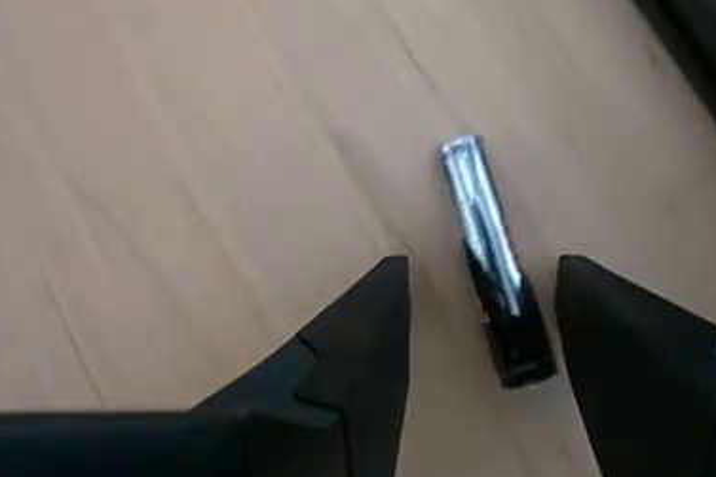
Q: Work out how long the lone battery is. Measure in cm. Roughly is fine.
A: 4 centimetres
